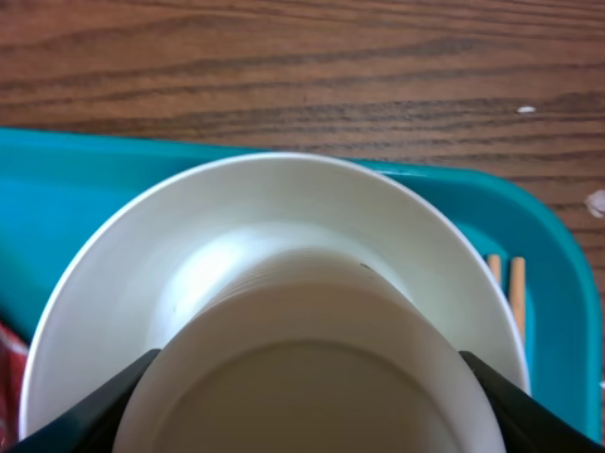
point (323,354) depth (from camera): 5.3 centimetres
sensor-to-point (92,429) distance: 6.2 centimetres
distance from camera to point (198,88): 15.8 centimetres
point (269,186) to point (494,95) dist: 10.7 centimetres
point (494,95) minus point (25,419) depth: 6.3 centimetres
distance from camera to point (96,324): 10.9 centimetres
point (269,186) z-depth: 10.5 centimetres
